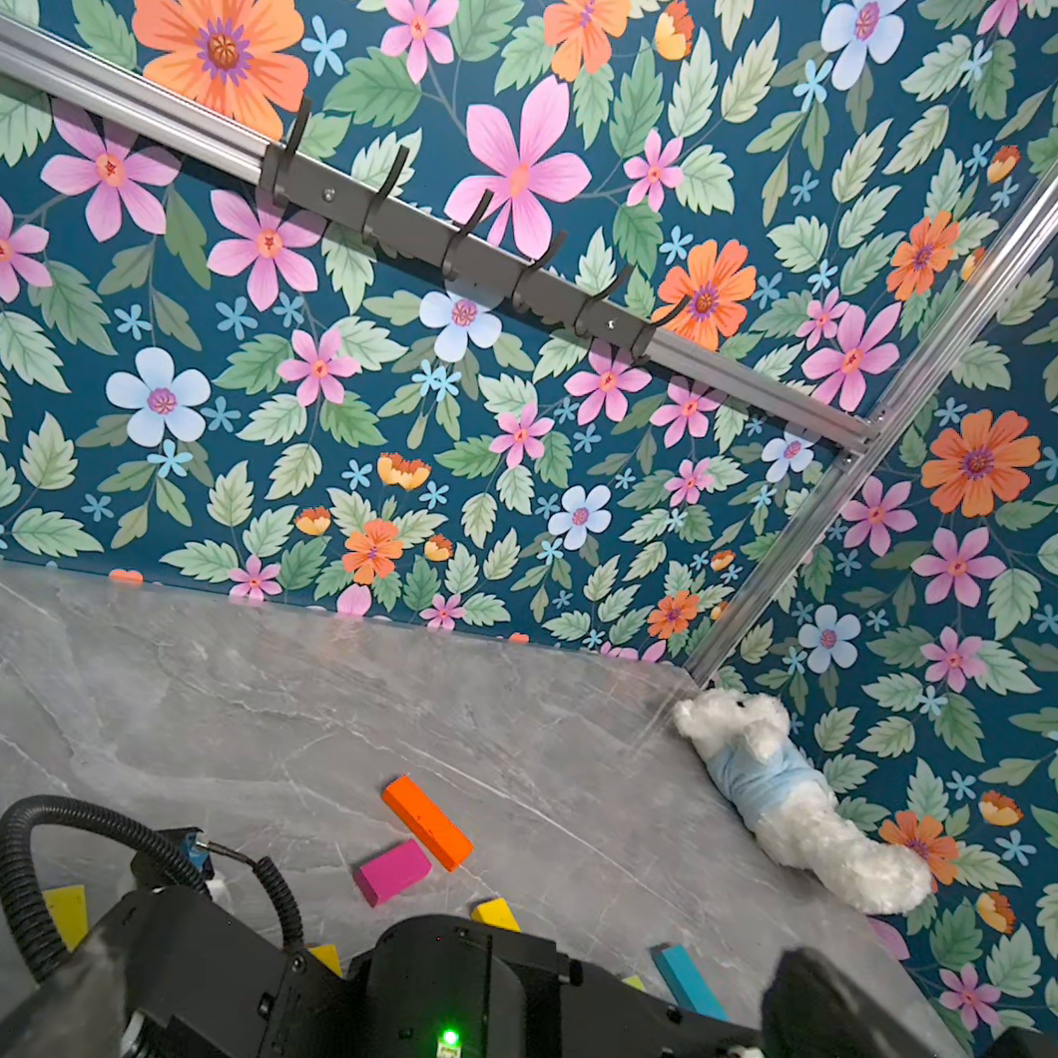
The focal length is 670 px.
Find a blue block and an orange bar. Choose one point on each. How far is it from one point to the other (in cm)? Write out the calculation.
Blue block: at (682, 975), depth ≈ 58.3 cm
Orange bar: at (415, 808), depth ≈ 60.0 cm
Gap in the image plane ≈ 26.8 cm
Depth gap = 60.0 - 58.3 = 1.7 cm
Distance = sqrt(gap in the image plane^2 + depth gap^2) = sqrt(26.8^2 + 1.7^2) = 26.9 cm
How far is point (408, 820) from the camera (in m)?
0.597
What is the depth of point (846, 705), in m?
0.886
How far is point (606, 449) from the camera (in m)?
0.782
